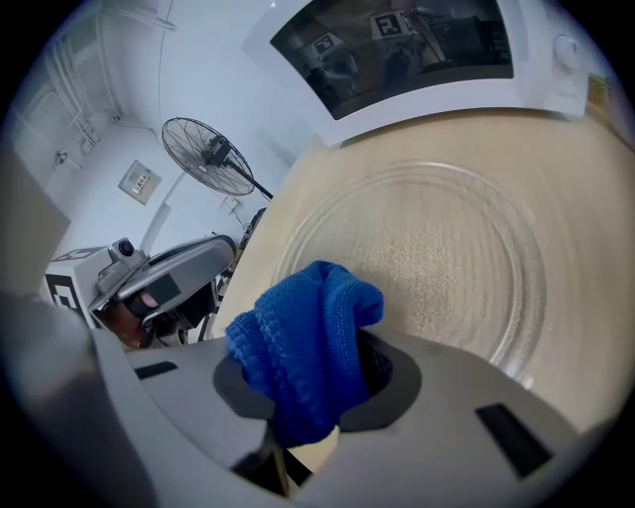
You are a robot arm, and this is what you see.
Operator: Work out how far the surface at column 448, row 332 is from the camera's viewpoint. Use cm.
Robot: 6.8
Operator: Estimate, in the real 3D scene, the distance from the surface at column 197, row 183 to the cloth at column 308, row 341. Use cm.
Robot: 285.0
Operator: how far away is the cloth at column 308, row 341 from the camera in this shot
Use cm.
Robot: 6.5
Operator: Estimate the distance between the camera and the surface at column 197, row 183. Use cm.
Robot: 188.3
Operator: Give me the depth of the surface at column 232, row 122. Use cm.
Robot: 99.0
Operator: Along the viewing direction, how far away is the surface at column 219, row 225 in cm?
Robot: 221.0
